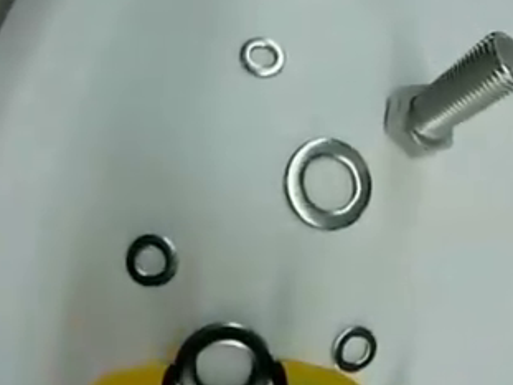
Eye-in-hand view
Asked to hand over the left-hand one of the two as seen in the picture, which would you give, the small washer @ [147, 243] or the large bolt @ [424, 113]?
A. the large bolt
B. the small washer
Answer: B.
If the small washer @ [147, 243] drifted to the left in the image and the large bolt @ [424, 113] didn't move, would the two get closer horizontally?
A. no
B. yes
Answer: A.
